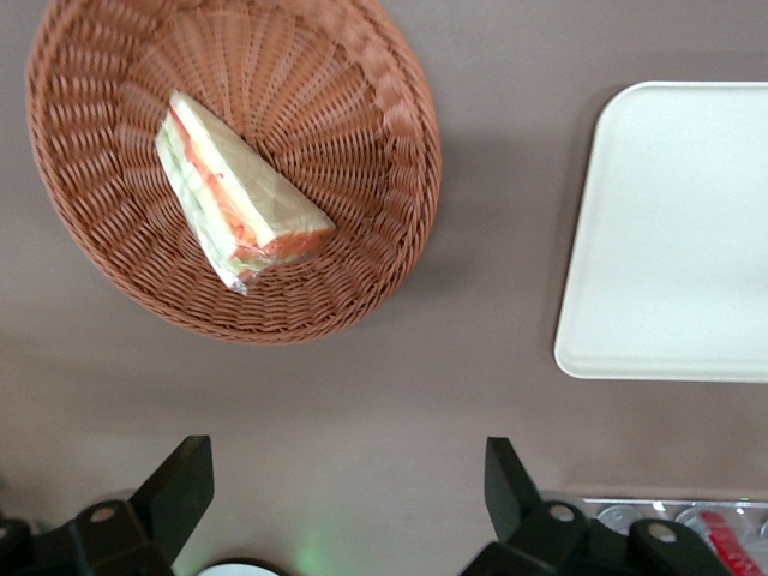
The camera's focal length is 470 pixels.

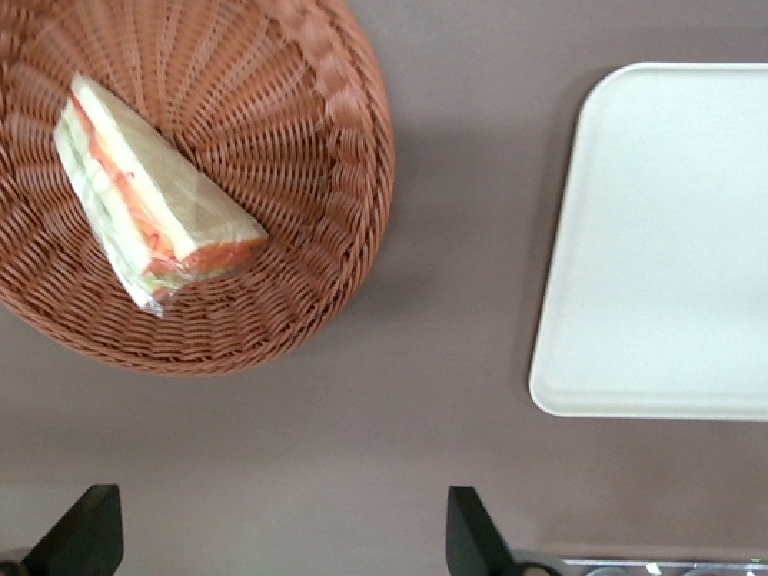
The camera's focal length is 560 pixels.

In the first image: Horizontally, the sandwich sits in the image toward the left.
